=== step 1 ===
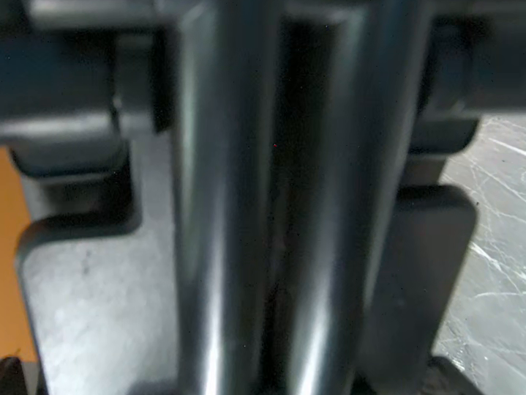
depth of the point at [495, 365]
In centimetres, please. 43.4
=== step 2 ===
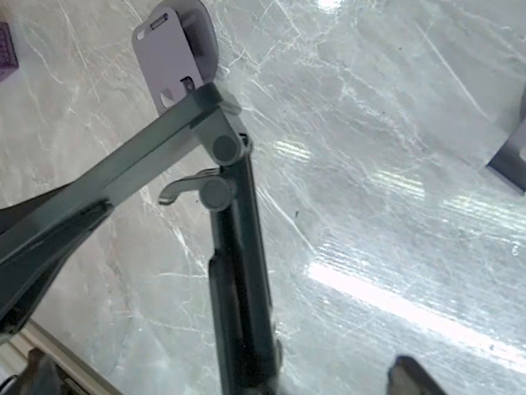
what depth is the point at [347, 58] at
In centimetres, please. 32.6
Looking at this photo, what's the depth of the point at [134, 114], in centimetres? 45.7
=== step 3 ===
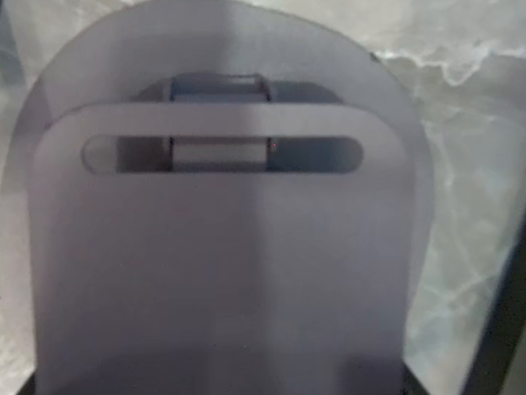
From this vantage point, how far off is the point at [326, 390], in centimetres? 8.5
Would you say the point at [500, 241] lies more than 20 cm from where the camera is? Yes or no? No
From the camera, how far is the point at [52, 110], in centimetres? 8.7
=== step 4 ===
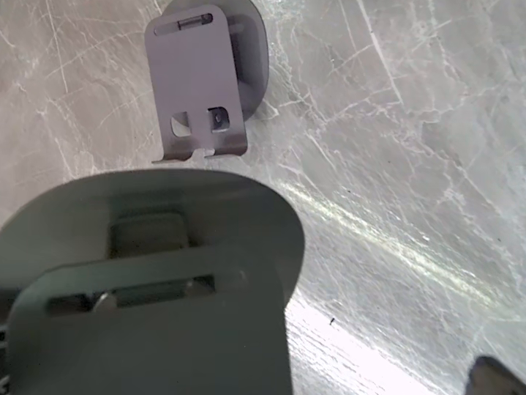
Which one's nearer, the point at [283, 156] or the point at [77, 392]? point at [77, 392]
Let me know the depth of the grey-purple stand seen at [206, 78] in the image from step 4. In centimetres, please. 27.9
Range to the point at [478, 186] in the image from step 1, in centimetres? 31.4
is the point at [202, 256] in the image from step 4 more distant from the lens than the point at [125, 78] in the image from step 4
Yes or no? No
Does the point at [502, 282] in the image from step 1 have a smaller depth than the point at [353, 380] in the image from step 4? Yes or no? No
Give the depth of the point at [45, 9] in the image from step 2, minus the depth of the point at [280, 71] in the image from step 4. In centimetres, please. 21.7
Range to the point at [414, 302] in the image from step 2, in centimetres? 34.6
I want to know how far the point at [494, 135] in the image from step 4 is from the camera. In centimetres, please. 24.6
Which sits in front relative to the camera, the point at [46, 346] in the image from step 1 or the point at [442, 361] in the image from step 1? point at [46, 346] in the image from step 1
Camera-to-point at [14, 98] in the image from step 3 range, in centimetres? 8.7
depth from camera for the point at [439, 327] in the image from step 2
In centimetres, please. 34.1
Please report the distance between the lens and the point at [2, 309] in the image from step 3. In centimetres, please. 10.1
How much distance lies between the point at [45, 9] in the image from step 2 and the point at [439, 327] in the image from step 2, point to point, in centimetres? 46.6
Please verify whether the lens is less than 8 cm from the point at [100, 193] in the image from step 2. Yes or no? No
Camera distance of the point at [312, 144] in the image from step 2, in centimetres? 35.7
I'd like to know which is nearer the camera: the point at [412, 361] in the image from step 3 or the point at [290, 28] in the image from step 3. point at [290, 28] in the image from step 3
